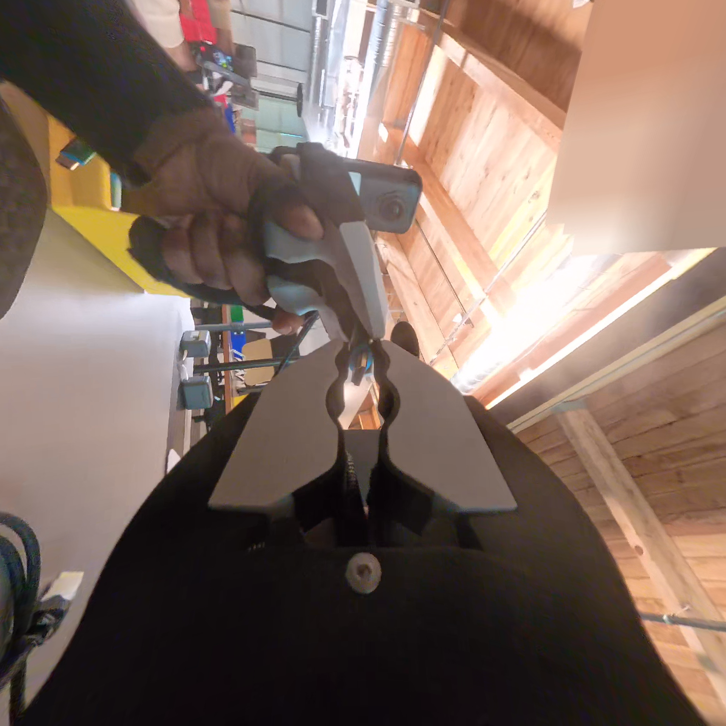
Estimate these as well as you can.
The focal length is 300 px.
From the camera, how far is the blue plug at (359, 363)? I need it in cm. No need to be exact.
approximately 14 cm
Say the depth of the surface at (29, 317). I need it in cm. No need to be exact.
approximately 25 cm
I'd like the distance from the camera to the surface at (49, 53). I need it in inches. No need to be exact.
approximately 6 in
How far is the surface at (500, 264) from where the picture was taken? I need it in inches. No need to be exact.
approximately 129 in
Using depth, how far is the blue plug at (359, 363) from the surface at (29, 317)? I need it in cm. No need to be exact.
approximately 30 cm
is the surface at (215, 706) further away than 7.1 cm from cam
no
